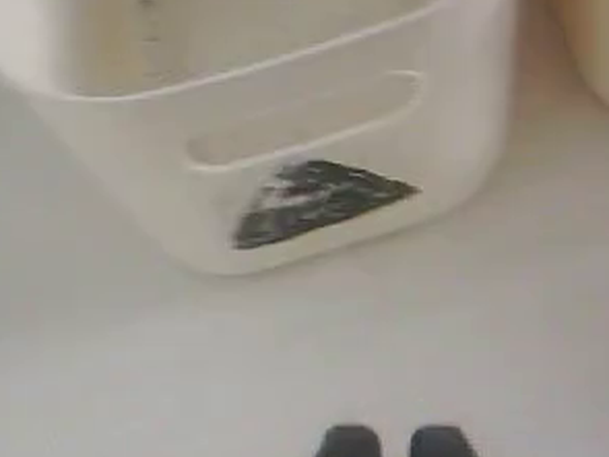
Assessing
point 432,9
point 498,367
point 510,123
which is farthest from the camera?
point 510,123

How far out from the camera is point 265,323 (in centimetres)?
42.9

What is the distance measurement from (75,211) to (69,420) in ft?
0.34

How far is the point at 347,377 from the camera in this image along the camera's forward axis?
16.07 inches

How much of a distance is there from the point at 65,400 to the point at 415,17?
0.767 ft

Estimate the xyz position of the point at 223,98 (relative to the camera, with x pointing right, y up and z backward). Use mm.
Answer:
(-24, 39, -311)

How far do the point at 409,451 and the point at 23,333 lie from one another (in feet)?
1.24

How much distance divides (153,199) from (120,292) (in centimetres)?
10.7

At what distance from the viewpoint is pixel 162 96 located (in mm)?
307

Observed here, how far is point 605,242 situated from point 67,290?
0.24m

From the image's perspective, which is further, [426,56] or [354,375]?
[354,375]

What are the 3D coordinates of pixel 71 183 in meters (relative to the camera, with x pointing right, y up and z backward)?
(-0.109, 0.021, -0.495)

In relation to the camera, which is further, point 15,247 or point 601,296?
point 15,247

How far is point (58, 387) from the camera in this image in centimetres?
44.1

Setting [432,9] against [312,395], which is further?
[312,395]

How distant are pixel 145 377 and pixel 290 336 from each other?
64 mm

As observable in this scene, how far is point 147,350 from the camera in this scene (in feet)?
1.44

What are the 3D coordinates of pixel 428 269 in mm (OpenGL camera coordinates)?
(52, -17, -422)

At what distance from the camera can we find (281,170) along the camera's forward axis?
0.35 metres

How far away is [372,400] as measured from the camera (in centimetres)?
40.1

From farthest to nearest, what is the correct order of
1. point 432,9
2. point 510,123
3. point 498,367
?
point 510,123 → point 498,367 → point 432,9

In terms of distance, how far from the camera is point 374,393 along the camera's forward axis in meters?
0.40

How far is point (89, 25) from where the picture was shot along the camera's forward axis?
43.3 centimetres
